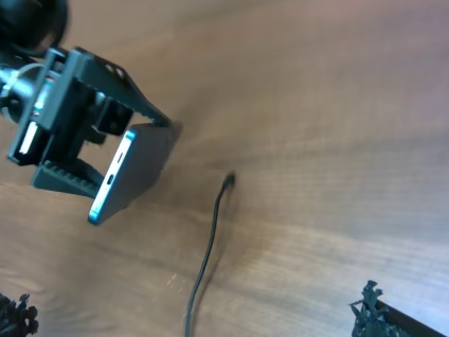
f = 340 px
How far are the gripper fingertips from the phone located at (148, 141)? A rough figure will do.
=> Looks like 17 centimetres.
